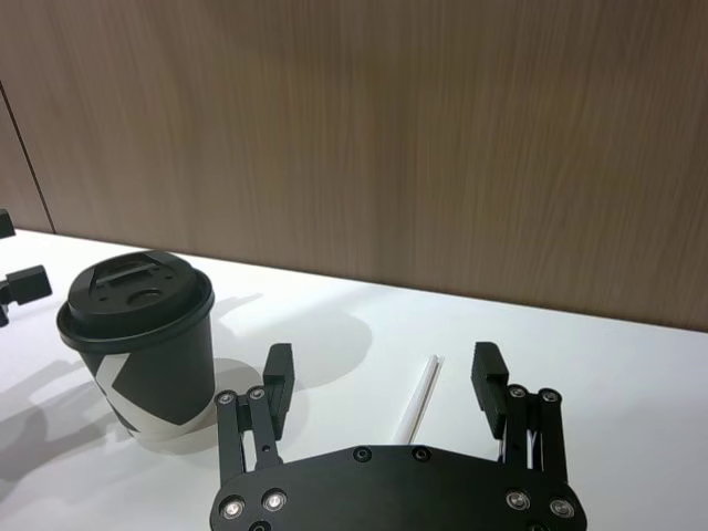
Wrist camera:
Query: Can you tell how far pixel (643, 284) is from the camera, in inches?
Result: 14.7 in
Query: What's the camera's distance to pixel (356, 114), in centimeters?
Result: 40.4 cm
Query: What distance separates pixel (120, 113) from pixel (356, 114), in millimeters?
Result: 297 mm
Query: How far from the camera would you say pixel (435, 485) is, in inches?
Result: 4.1 in
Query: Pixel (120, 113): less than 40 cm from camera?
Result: no
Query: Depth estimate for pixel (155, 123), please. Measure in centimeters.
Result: 49.3 cm
